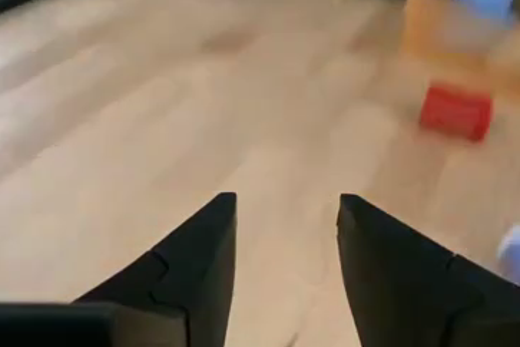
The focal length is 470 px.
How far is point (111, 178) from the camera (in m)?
0.353
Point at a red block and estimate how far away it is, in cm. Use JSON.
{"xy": [456, 113], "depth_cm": 39.2}
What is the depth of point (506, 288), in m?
0.064
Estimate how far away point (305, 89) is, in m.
0.458
